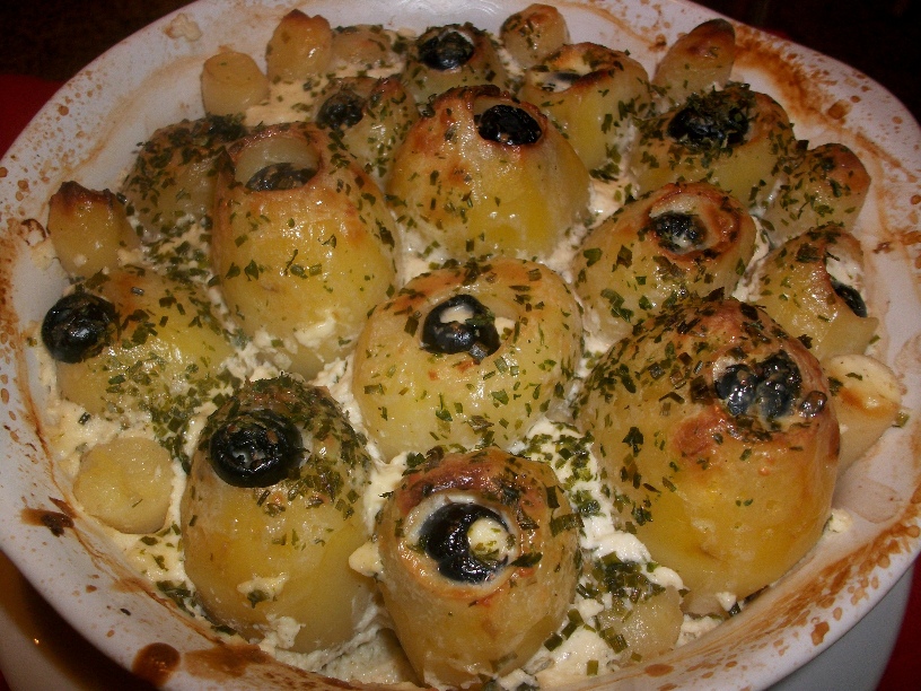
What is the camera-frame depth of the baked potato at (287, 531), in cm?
20.3
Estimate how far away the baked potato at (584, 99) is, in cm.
33.7
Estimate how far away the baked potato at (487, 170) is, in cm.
30.8
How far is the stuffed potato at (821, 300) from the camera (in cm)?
30.1
